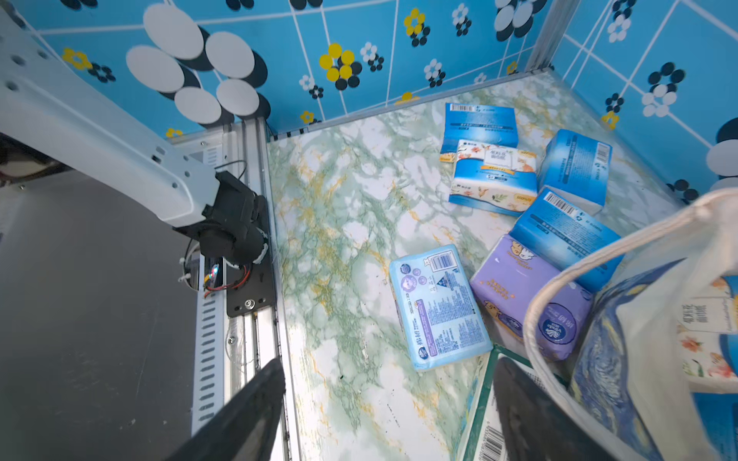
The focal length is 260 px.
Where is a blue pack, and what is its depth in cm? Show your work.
Location: (439, 314)
Edge pixels: (400, 318), (473, 296)
Span in pixels = sqrt((473 - 400)**2 + (318 - 296)**2) = 76 px
Physical span ~ 10.1 cm
Distance from the camera = focal length * physical span / span in pixels = 260 * 10.1 / 76 = 34.6 cm
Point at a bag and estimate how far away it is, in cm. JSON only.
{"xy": [675, 271], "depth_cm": 18.2}
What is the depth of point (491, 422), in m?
0.284
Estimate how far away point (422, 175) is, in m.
0.515
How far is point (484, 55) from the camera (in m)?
0.635
